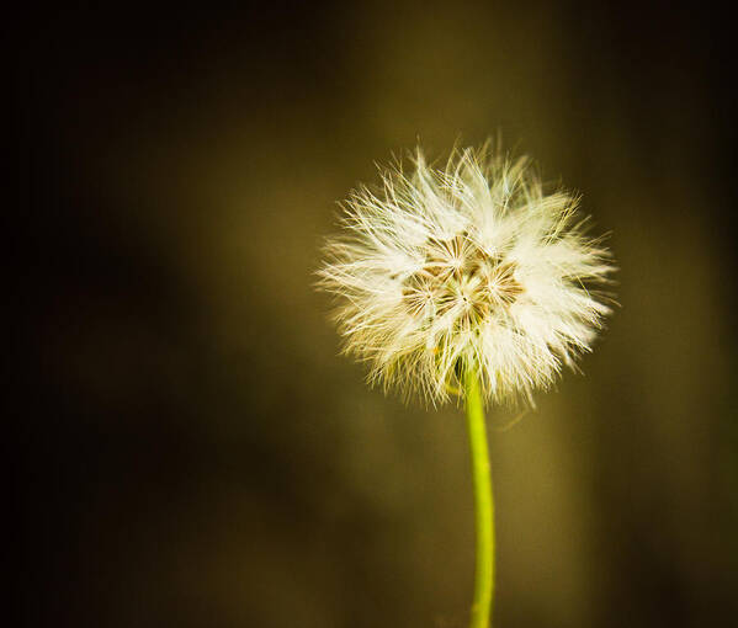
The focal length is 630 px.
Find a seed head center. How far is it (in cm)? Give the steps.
Location: (461, 281)
Edge pixels: (403, 283), (516, 280)
Apparent size = √((516 - 403)² + (283 - 280)²) = 113 px
Actual size ≈ 1.1 cm
Distance = focal length · actual size / apparent size = 630 · 1.1 / 113 = 6.1 cm
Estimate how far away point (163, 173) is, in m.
0.08
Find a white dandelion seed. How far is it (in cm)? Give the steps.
Location: (465, 277)
Edge pixels: (324, 265), (605, 294)
Apparent size = √((605 - 324)² + (294 - 265)²) = 282 px
Actual size ≈ 2.9 cm
Distance = focal length · actual size / apparent size = 630 · 2.9 / 282 = 6.5 cm
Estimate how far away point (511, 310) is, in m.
0.06
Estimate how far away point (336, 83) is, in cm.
8.3
